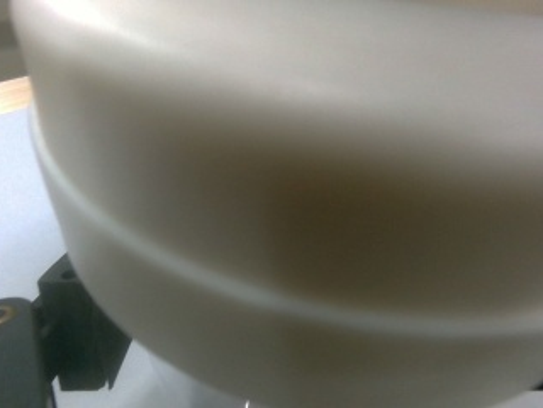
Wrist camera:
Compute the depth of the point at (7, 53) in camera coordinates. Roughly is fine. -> 1.15m
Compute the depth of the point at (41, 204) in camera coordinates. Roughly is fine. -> 0.17m
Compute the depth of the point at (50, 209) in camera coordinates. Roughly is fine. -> 0.17m
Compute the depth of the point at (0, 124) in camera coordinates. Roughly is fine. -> 0.22m
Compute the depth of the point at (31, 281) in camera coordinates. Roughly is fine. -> 0.14m
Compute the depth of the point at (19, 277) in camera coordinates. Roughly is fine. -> 0.14m
